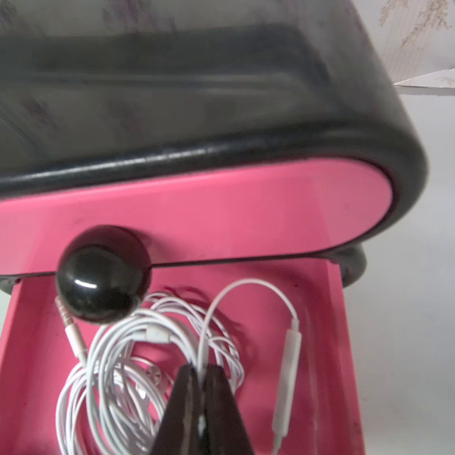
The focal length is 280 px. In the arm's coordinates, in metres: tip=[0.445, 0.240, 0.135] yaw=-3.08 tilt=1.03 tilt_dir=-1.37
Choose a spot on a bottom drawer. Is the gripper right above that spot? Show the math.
Bottom drawer: at (15, 446)
Going straight down, the gripper lands at: (196, 380)
Error right in the picture ≈ -0.107 m
Error up in the picture ≈ -0.024 m
Picture right, in the arm's axes = (cos(yaw), sin(yaw)) = (cos(-3.08), sin(-3.08)) = (-0.998, -0.062)
Picture up, in the arm's axes = (-sin(yaw), cos(yaw)) = (0.062, -0.998)
Move = error right * picture right + error up * picture up = -0.107 * (-0.998, -0.062) + (-0.024) * (0.062, -0.998) = (0.105, 0.031) m
New position = tip + move = (0.445, 0.240) + (0.105, 0.031) = (0.550, 0.271) m
Length of the move = sqrt(0.105^2 + 0.031^2) = 0.109 m
Lined up (within 0.02 m)? 0.109 >= 0.02, so no
